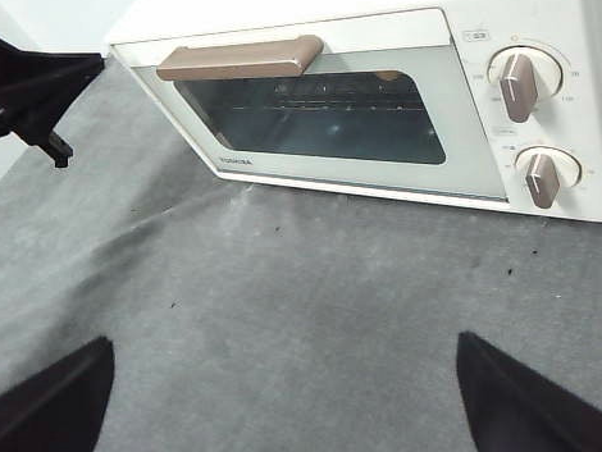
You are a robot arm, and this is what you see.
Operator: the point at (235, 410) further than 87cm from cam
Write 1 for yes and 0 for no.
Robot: 0
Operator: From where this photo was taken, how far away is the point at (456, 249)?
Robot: 43.8cm
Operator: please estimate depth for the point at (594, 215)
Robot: 36.9cm
